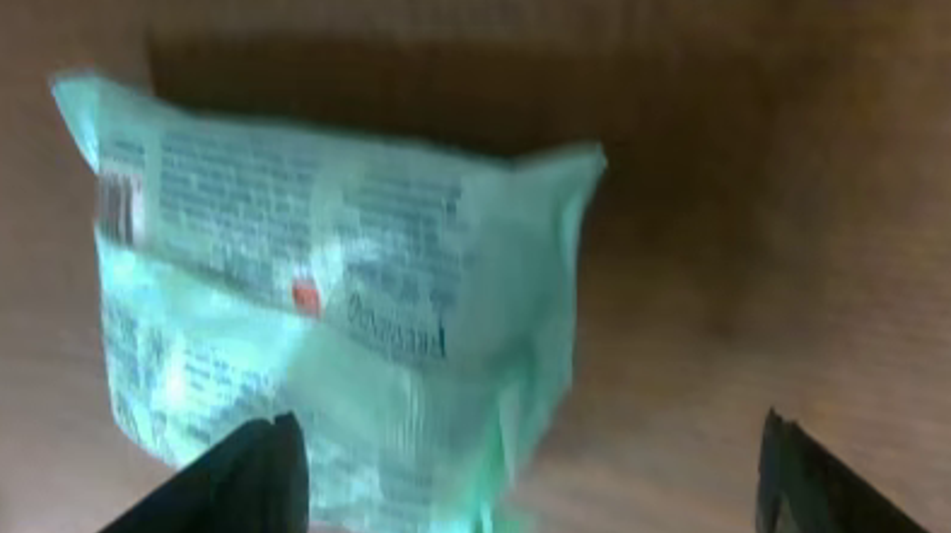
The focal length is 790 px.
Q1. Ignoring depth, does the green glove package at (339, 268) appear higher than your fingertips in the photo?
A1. yes

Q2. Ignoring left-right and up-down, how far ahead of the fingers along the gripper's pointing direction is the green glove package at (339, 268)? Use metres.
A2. 0.026m

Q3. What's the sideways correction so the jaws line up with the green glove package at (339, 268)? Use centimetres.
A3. left 2.5cm

